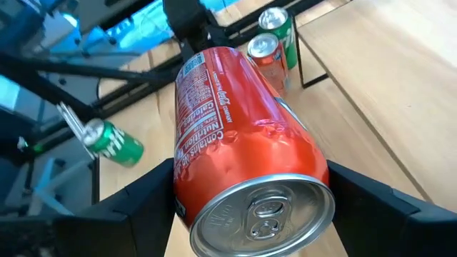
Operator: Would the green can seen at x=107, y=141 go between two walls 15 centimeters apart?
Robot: yes
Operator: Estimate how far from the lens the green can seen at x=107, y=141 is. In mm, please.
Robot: The camera is 444 millimeters from the green can seen at x=107, y=141.
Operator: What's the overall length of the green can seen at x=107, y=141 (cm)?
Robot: Best guess, 12.4 centimeters.
